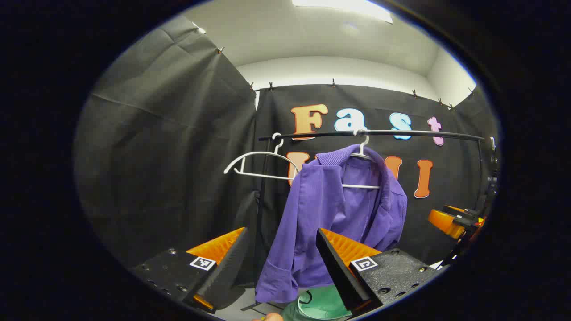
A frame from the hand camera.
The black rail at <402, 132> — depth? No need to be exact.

12 in

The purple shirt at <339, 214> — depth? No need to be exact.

13 in

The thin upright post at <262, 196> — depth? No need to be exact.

21 in

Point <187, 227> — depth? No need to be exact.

17 in

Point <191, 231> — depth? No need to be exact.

18 in

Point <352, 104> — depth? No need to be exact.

34 in

